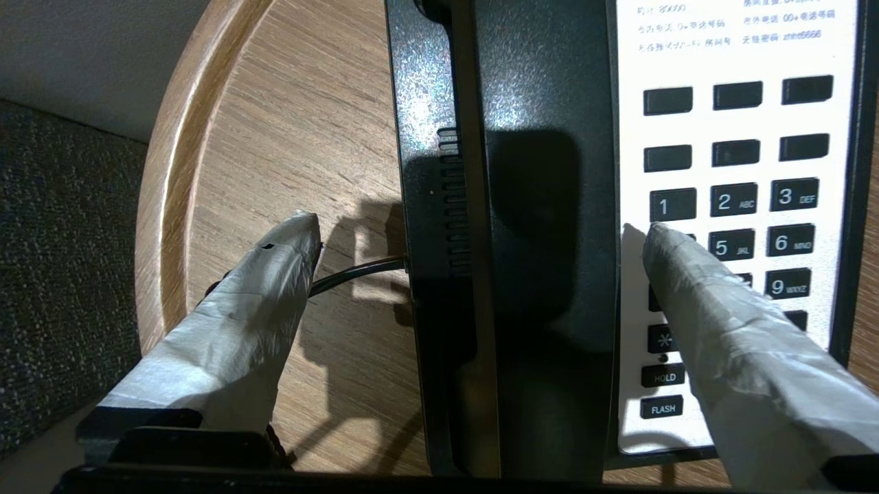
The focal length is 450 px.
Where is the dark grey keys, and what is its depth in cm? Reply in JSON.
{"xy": [741, 206], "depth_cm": 15.0}
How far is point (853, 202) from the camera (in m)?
0.15
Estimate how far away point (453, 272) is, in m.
0.16
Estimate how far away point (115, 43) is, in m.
0.38
